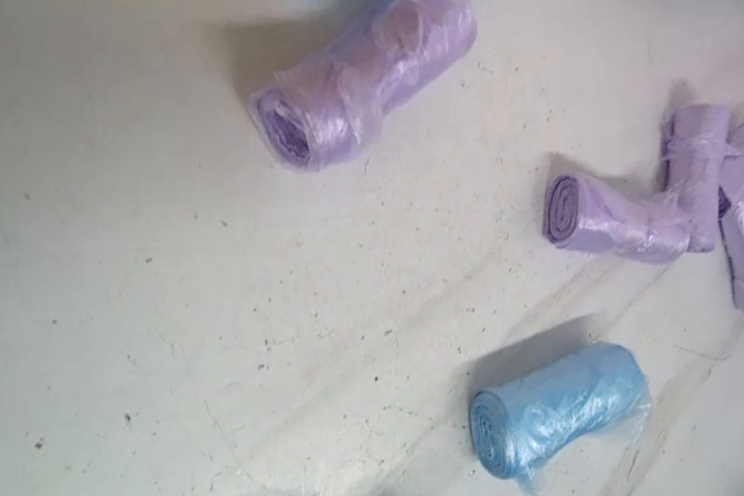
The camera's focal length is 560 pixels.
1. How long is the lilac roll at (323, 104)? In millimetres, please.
It measures roughly 105 millimetres.
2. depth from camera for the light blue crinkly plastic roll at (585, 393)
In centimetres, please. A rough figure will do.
Approximately 30 centimetres.
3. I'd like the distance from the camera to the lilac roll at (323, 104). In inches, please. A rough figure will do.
Depth: 8 inches.
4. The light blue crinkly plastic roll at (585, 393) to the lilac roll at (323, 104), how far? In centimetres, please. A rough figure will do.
Best guess: 20 centimetres.
